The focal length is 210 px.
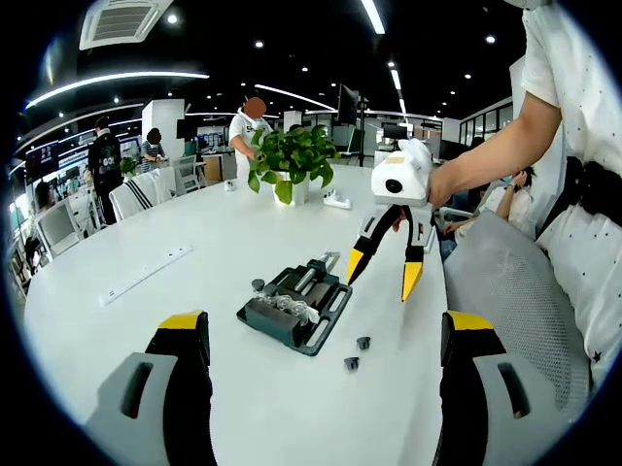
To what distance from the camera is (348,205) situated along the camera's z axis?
706 millimetres

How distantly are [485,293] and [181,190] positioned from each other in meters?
1.311

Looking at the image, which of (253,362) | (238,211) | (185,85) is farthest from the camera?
(185,85)

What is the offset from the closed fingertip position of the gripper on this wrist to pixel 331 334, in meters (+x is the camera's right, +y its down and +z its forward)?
(0.013, 0.091, 0.140)

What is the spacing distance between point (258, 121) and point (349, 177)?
841mm

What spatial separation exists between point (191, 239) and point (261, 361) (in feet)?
1.407

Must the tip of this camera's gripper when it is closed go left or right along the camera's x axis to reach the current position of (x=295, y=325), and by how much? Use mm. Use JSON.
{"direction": "left", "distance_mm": 33}

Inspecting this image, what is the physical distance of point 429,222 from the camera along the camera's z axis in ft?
0.827

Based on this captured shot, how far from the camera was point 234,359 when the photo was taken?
0.671 feet

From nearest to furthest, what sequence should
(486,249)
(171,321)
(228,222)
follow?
(171,321) < (486,249) < (228,222)

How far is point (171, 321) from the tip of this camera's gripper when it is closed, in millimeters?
89

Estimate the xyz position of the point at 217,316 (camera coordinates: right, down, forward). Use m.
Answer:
(-0.163, 0.140, 0.269)

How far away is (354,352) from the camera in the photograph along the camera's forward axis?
226 millimetres

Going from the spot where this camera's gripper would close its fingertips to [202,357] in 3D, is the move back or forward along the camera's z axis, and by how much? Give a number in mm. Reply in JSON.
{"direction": "back", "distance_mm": 53}

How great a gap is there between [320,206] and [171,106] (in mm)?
5671

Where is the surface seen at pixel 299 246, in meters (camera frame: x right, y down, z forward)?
(-0.049, 0.045, 0.482)

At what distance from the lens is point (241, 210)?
712 millimetres

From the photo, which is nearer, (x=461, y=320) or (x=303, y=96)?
(x=461, y=320)

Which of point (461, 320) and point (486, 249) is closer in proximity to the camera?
point (461, 320)

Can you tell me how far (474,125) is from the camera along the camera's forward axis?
346.8 centimetres

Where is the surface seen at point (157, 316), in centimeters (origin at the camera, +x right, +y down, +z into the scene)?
(-27.7, 15.2, 23.9)

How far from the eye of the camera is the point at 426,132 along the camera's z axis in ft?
13.939

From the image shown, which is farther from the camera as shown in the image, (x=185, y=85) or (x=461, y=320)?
(x=185, y=85)

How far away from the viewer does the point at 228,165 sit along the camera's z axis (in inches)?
172.41

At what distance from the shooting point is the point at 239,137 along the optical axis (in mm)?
1279

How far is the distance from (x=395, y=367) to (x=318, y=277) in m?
0.191

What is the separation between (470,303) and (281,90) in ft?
18.864
